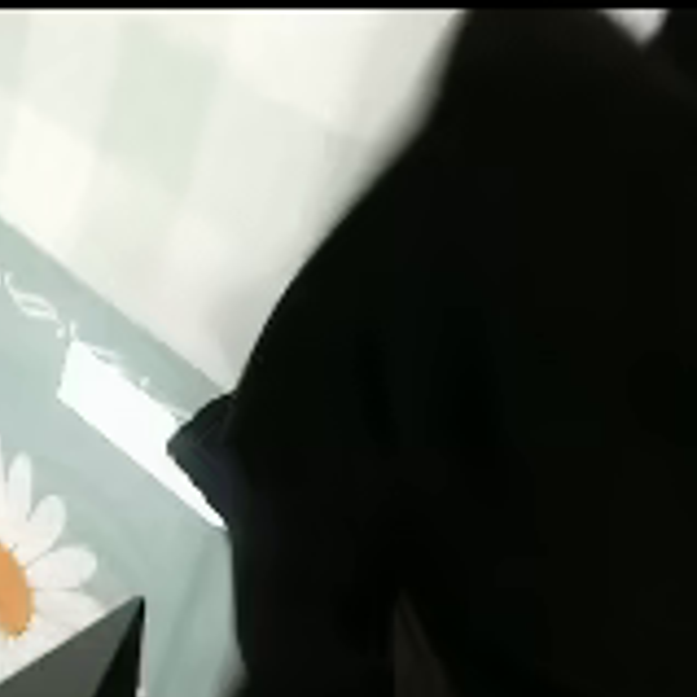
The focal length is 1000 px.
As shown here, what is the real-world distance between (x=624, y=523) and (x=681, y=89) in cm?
9.1

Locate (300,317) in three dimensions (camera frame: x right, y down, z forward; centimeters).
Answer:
(-1.3, -0.8, 26.8)

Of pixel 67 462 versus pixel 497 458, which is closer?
pixel 497 458

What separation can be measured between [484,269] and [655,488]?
0.061 meters

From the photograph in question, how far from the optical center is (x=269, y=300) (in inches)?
10.82

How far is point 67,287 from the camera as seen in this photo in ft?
1.077

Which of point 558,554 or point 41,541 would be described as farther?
point 41,541

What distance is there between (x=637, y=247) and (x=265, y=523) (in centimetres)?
13.2

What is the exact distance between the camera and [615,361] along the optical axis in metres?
0.220

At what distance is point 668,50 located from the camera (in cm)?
20.2

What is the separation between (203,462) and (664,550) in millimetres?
136

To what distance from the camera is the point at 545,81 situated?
8.51 inches

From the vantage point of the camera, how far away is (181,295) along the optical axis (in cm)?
29.5

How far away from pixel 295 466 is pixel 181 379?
4.9 centimetres

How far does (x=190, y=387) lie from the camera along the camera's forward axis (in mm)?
299

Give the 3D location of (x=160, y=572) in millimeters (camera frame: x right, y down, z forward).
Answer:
(-62, 73, 322)

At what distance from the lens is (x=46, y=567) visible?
363 mm

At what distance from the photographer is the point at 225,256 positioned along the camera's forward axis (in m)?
0.282

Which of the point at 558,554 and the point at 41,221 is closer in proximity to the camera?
the point at 558,554

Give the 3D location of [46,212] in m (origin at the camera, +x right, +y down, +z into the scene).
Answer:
(-0.100, -0.045, 0.329)
